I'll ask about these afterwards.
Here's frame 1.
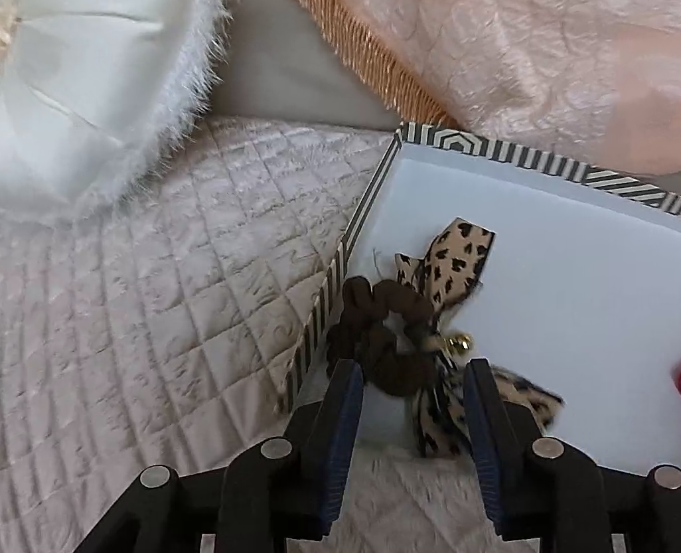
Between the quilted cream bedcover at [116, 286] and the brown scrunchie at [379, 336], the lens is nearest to the brown scrunchie.
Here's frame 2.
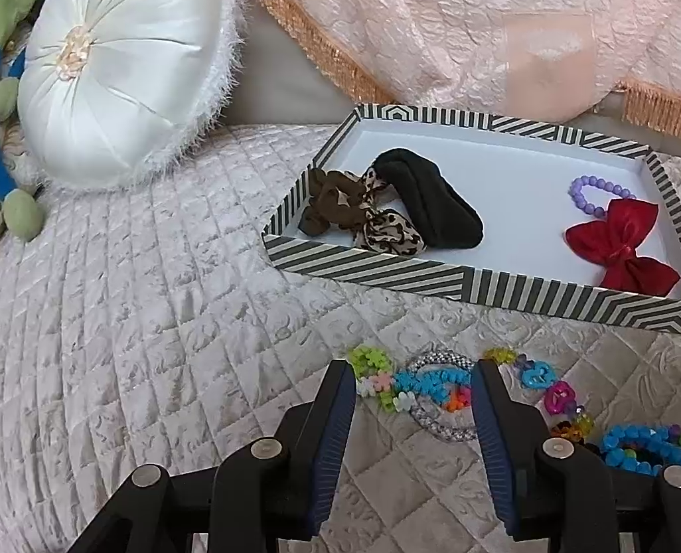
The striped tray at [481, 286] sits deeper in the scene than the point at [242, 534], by 7.6 in.
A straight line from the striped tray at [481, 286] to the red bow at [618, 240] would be 5.0 in long.
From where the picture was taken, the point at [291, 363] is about 10.2 in away.
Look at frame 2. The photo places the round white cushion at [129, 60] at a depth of 14.7 in.
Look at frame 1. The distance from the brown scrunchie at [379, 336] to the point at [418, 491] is 3.2 in.
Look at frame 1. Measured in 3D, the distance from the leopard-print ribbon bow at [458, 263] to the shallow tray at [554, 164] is 5.1 in.
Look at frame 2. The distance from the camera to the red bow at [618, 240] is 10.3 in.
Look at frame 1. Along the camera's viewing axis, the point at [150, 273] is 10.8 in out.
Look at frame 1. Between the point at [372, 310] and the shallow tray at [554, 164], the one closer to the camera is the point at [372, 310].
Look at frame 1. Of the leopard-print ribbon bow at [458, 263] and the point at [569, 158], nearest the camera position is the leopard-print ribbon bow at [458, 263].
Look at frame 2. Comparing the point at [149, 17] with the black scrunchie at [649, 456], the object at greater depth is the point at [149, 17].
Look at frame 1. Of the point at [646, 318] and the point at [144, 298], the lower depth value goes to the point at [646, 318].
